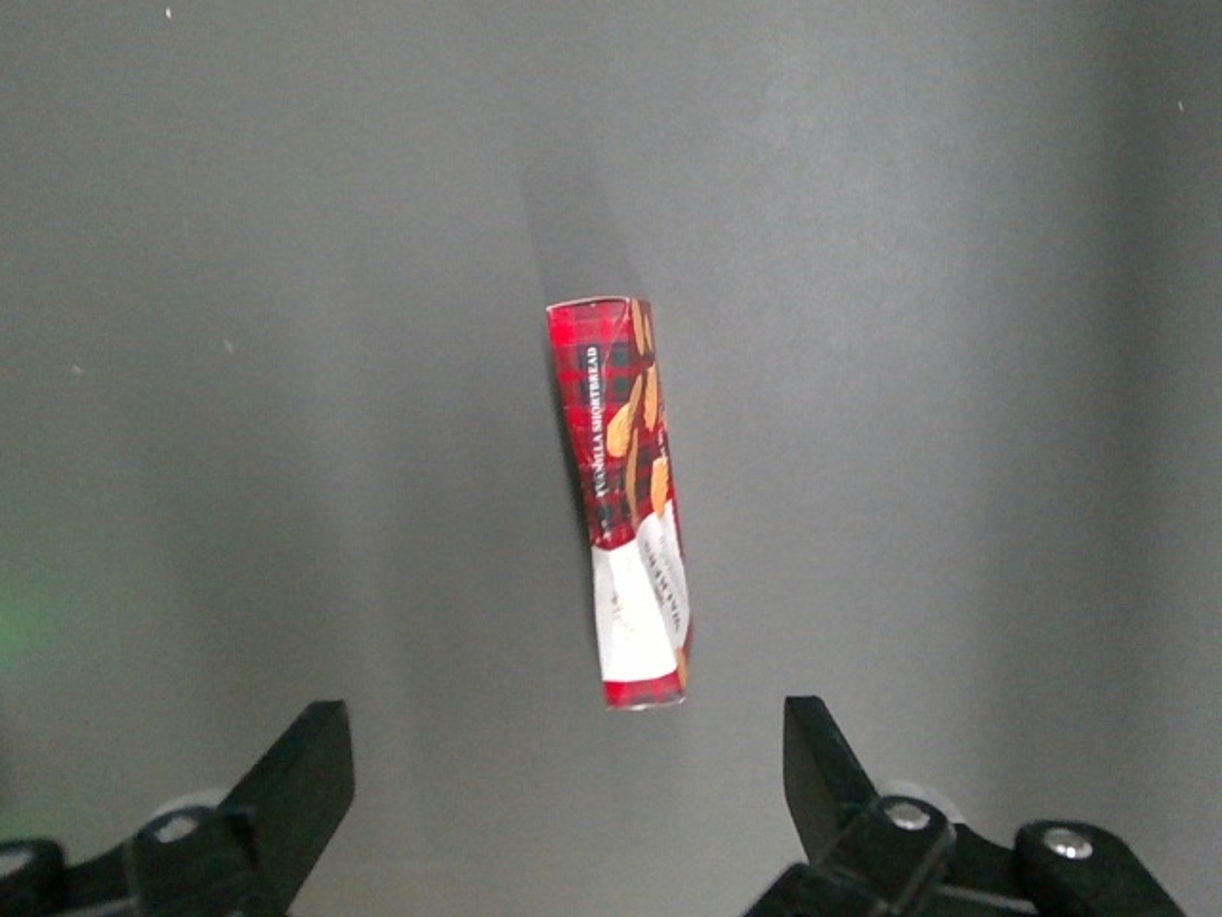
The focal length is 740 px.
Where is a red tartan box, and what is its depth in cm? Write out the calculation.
Pixel: (604, 352)
Opposite edges: (597, 299), (655, 704)
Size in the image = √((655 − 597)² + (704 − 299)²) = 409 px
Actual size ≈ 21.0 cm
Depth = focal length × actual size ÷ size in the image = 740 × 21.0 ÷ 409 = 38.0 cm
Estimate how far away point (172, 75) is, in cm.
46.7
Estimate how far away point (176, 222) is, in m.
0.48
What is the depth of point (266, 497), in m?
0.51
